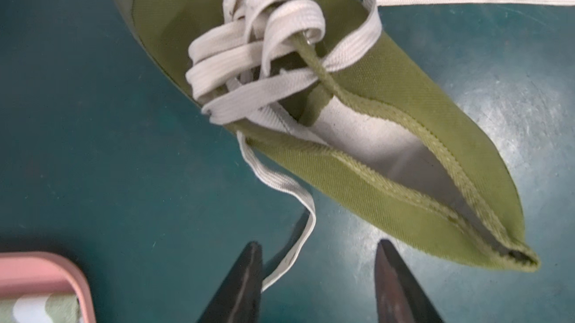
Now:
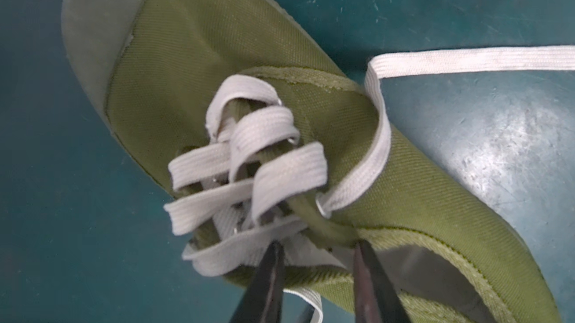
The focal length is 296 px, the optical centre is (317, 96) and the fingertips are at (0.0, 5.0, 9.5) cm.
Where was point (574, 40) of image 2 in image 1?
out of view
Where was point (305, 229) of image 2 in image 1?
[307, 85]
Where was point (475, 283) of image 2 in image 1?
[448, 166]
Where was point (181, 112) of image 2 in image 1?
[197, 16]
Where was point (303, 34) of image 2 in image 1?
out of view
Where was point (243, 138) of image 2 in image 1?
out of view
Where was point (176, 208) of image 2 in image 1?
[197, 70]
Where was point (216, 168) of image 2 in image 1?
[231, 43]
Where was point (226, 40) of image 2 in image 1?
out of view
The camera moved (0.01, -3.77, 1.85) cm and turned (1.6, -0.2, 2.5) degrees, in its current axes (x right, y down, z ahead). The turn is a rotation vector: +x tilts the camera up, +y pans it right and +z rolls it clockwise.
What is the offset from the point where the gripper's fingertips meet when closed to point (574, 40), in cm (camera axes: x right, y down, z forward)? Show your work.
In image 1: out of view, so can't triangulate
Estimated depth ≈ 15.4 cm
Right of the camera ≈ 13.4 cm
Down from the camera ≈ -2.7 cm
Offset = (right, down, depth) - fingertips = (13.4, -2.7, 15.4) - (0.0, 5.0, 9.5) = (13.4, -7.7, 5.9) cm
Between the fingers? no
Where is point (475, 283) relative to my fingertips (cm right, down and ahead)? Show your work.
In image 1: (448, 166)
Lens distortion: small
With the camera's turn undone = (448, 166) rotated by (-1.6, 0.2, -2.5) degrees = (453, 169)
Parallax in y = 169 - 283 = -114 px
Pixels from centre = 169 - 96 = 73 px
Depth = (focal length · move down - pixels from centre · move ahead) / parallax = (296 · (-3.77) - 73 · 1.85) / (-114) = (-1115.92 - 135.05) / (-114) = -1250.97 / (-114) = 11.0 cm
Right of the camera ≈ 5.9 cm
Down from the camera ≈ 6.5 cm
Offset = (right, down, depth) - fingertips = (5.9, 6.5, 11.0) - (0.0, 5.0, 9.5) = (5.9, 1.5, 1.5) cm
Between the fingers? no
